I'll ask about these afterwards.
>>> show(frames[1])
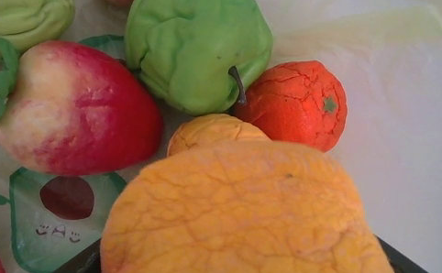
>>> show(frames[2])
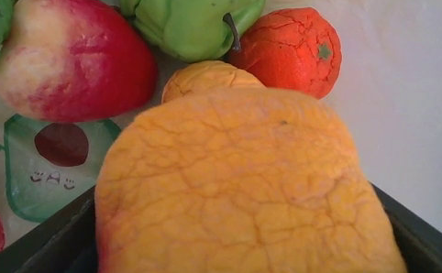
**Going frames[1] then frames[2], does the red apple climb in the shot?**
Yes

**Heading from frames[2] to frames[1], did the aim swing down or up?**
Up

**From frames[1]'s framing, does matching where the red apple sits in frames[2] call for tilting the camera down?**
Yes

